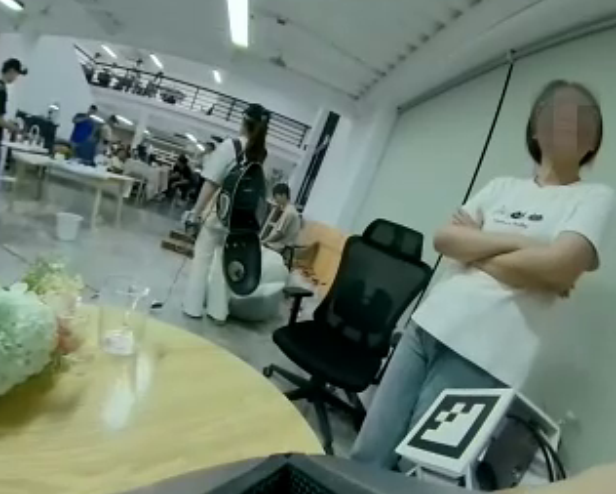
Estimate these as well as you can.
what is distance between the spot at pixel (367, 147) and the spot at pixel (84, 209)
In metres, please. A rough figure will do. Digits only. -> 3.6
From the camera, how far is the spot at pixel (468, 110) in metres? A rough figure will do. Digits only. -> 2.2
depth from camera for the spot at pixel (367, 147)
In metres, please. A rough figure will do. Digits only. -> 3.7
Next, the distance between the spot at pixel (439, 211) and the spot at pixel (158, 330). In metres, please. A rough figure will do. Digits only. -> 2.1
